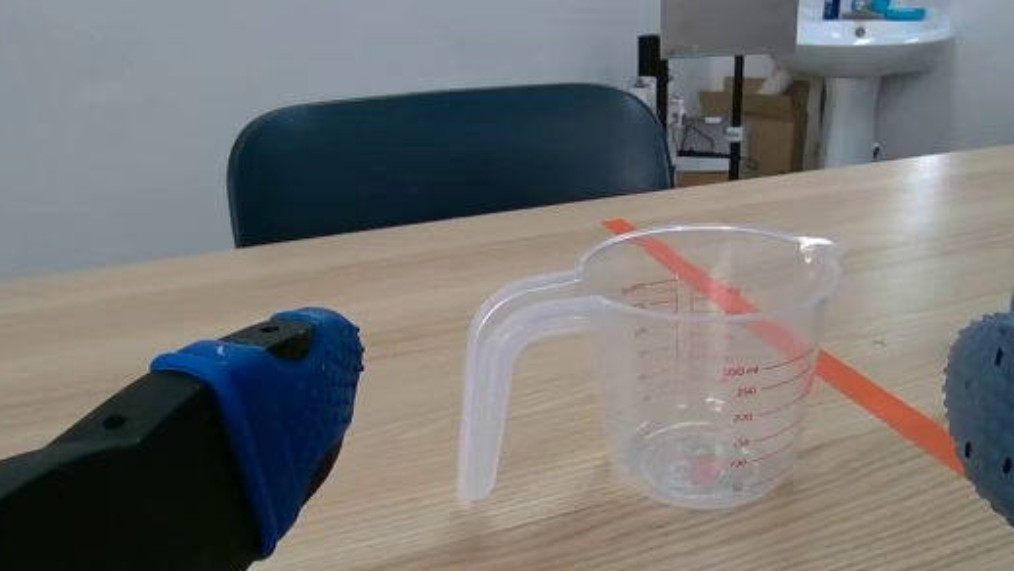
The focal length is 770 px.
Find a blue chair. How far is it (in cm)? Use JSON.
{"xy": [438, 159], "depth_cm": 69.0}
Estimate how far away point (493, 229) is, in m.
0.618
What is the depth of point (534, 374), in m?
0.392
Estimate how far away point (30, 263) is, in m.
1.224
